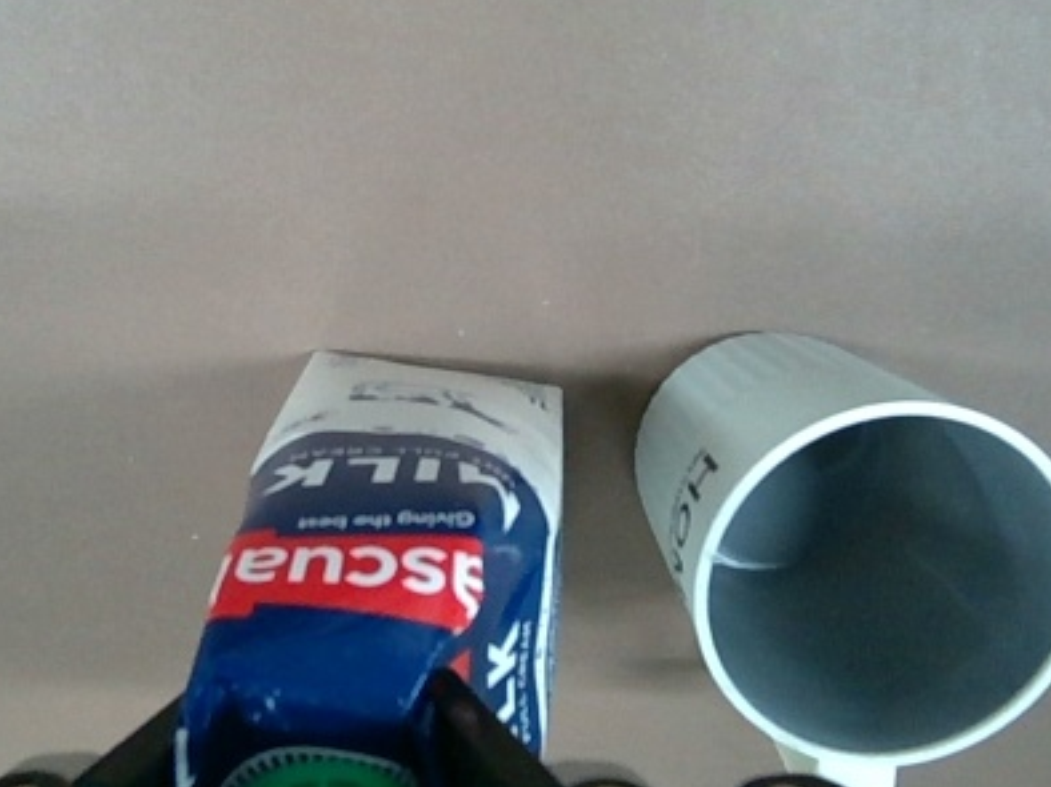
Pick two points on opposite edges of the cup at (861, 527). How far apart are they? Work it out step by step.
Real size ≈ 11.4 cm
Edges: (756, 334), (977, 739)
Apparent size = √((977 - 756)² + (739 - 334)²) = 461 px
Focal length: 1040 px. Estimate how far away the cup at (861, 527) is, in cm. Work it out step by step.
Depth = focal length × real size / apparent size = 1040 × 11.4 / 461 = 25.7 cm
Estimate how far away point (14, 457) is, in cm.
32.4
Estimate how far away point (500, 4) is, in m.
0.29
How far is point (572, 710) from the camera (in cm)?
33.1
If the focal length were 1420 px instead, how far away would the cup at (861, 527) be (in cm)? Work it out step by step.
Depth = focal length × real size / apparent size = 1420 × 11.4 / 461 = 35.1 cm
